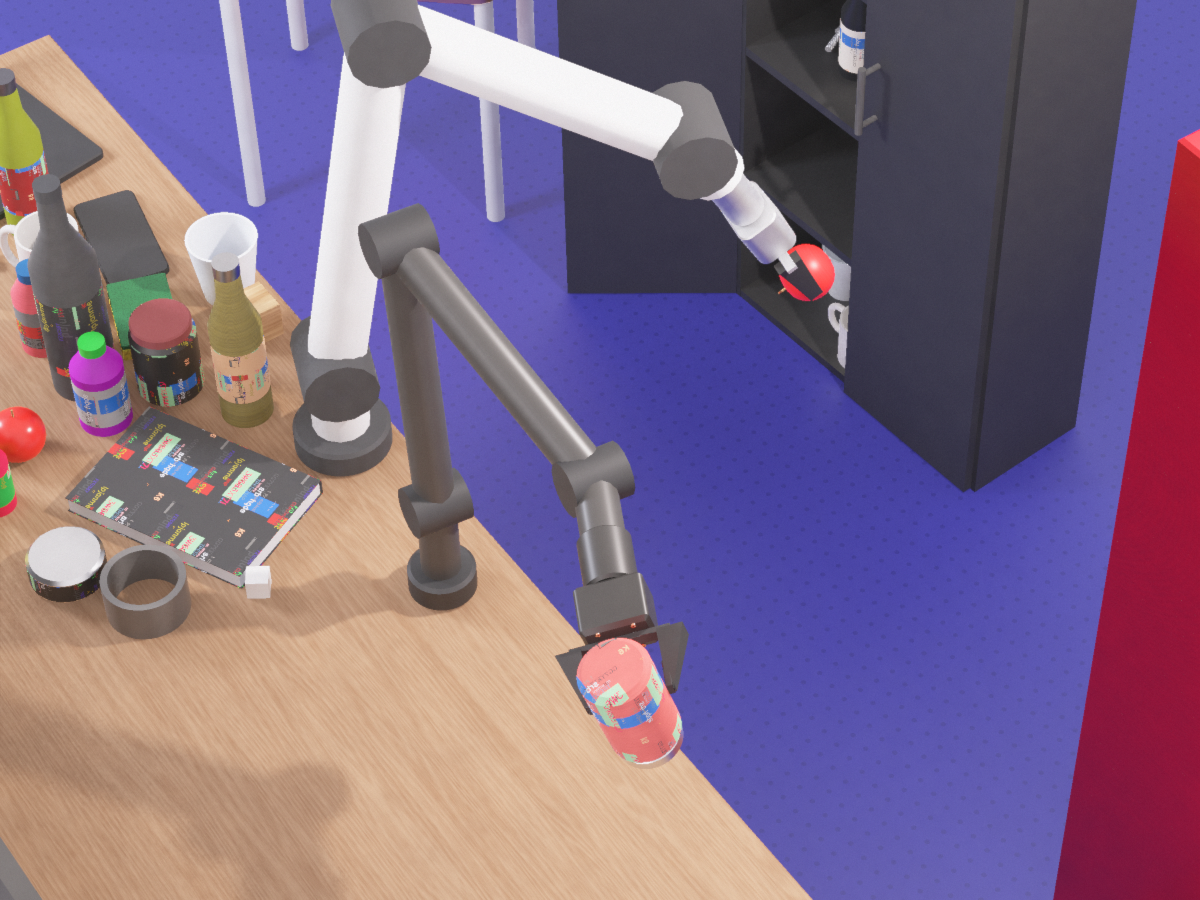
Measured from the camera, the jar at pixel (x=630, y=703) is 2.66 m away.
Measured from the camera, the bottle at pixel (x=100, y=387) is 3.32 m away.
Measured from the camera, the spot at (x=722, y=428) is 4.37 m away.
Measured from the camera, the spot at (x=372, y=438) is 3.32 m away.
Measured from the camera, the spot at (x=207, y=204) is 4.72 m away.
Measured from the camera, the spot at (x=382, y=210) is 3.10 m away.
